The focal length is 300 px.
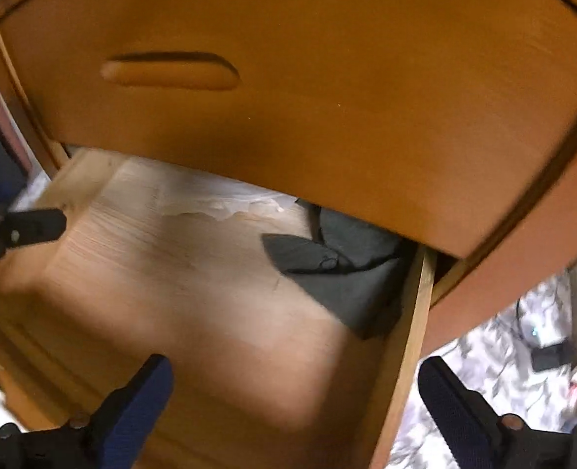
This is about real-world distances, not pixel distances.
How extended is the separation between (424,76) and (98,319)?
0.294m

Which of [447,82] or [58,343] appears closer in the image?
[447,82]

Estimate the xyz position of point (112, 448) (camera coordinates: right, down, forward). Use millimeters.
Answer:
(-47, 54, 55)

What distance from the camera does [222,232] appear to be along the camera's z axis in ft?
0.924

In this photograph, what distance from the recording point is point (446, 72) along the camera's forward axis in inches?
3.37

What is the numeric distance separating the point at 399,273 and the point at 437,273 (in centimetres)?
3.3

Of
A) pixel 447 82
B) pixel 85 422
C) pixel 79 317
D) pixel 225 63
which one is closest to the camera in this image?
pixel 85 422

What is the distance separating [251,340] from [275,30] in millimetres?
212

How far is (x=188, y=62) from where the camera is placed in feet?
0.400

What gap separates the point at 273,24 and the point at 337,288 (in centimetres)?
19.4

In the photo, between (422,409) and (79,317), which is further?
(422,409)

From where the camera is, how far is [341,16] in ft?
0.278

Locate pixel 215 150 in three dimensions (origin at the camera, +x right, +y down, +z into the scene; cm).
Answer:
(-4.1, -4.8, 16.6)

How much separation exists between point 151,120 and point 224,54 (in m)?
0.073

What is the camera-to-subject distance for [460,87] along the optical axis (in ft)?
0.287

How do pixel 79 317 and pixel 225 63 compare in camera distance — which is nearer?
pixel 225 63

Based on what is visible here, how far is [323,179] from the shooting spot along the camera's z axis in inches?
6.04

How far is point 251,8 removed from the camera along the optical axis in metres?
0.091

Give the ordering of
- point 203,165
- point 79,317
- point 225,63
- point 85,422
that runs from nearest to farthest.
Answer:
point 85,422, point 225,63, point 203,165, point 79,317

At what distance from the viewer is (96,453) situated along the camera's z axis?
5.0 cm

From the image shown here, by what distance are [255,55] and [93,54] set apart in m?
0.104

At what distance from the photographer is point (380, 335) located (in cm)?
22.9

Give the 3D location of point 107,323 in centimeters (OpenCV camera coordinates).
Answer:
(-16.3, 7.6, 23.1)
